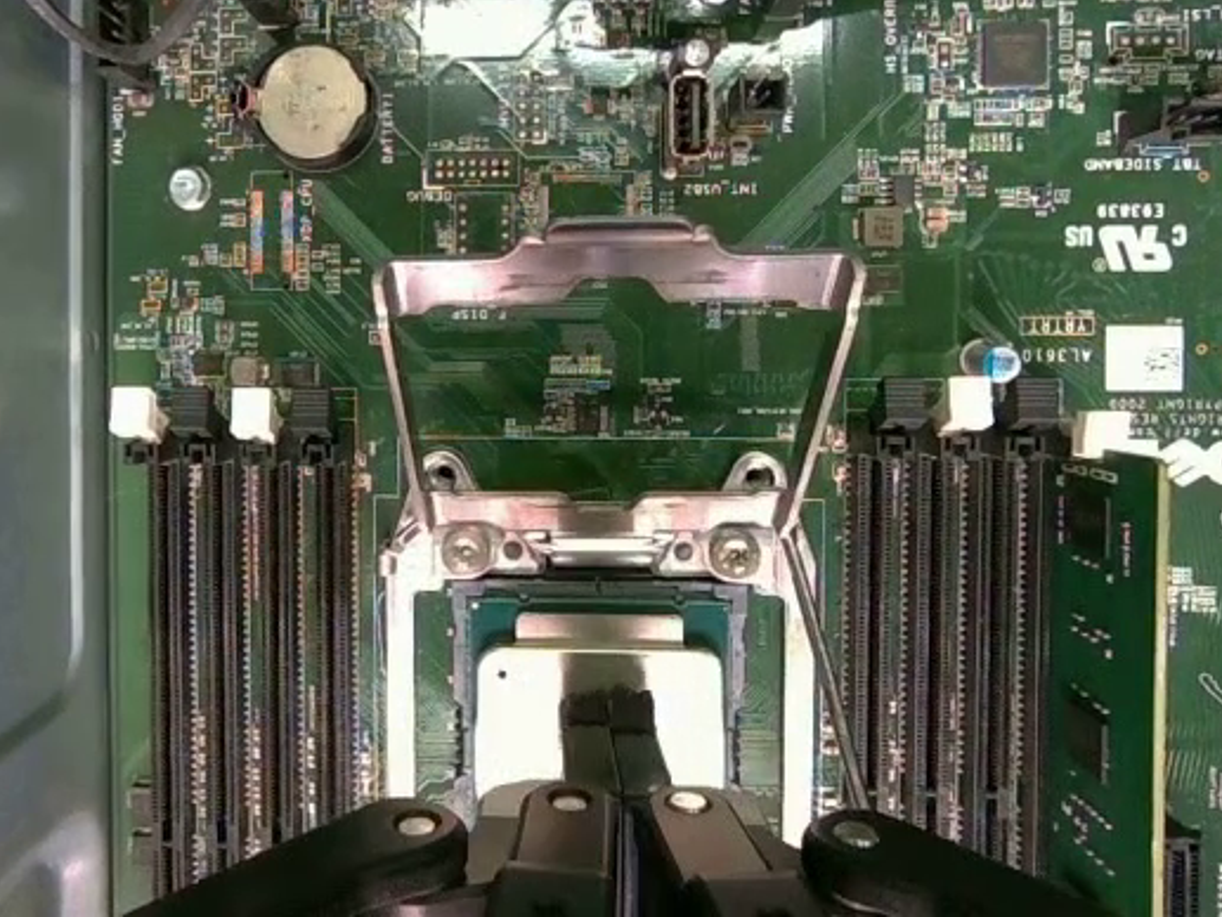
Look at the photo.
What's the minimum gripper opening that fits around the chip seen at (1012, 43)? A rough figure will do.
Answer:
Approximately 1 cm.
